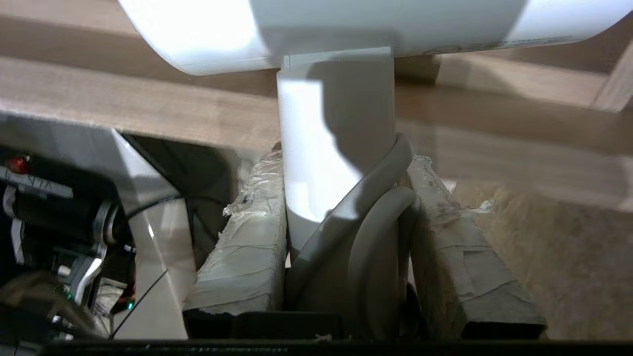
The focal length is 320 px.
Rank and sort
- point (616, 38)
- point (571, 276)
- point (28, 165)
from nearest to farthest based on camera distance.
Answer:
1. point (616, 38)
2. point (571, 276)
3. point (28, 165)

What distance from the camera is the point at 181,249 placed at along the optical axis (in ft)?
1.599

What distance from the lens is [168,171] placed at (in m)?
0.440

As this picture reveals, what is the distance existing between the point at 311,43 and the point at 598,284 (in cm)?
35.5

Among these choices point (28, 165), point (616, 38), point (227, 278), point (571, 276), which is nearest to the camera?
point (227, 278)

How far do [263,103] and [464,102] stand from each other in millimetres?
106

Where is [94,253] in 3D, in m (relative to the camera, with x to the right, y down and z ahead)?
(-0.387, 0.129, 0.549)

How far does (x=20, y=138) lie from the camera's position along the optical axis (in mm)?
407

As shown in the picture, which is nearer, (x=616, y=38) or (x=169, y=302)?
(x=616, y=38)

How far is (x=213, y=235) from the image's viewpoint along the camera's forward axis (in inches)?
19.94

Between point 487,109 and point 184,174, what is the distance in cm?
41.2

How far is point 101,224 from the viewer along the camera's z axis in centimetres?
51.7

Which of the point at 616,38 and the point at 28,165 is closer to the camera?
the point at 616,38

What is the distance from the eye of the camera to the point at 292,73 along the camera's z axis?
81mm

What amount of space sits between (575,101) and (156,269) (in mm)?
545

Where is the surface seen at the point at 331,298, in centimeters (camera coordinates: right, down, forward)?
(0.4, 3.1, 8.4)

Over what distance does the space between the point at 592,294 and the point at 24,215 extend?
0.762 metres

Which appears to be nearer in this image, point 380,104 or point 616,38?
point 380,104

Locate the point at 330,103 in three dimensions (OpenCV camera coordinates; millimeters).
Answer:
(3, -19, 81)

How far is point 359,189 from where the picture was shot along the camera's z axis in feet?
0.272

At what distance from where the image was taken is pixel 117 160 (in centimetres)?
41.6

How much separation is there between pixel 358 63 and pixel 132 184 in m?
0.445

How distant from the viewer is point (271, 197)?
0.093 m
